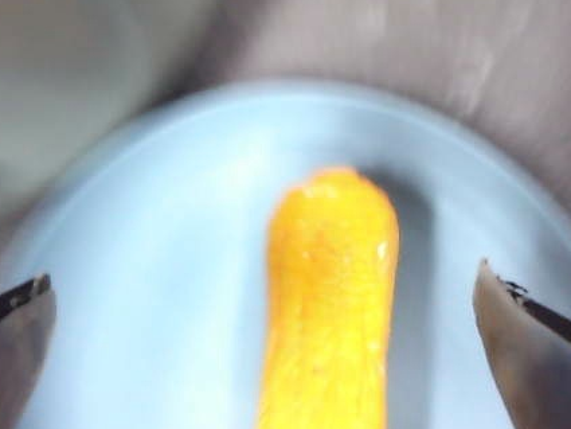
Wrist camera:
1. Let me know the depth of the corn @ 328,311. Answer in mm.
~166 mm
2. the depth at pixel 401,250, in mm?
~200 mm
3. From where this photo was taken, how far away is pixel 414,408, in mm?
~190 mm
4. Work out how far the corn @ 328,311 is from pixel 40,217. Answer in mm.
~108 mm
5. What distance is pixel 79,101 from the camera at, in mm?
~181 mm
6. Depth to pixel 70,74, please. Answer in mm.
~171 mm
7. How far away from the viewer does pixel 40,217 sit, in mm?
~209 mm
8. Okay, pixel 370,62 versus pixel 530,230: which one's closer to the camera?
pixel 530,230
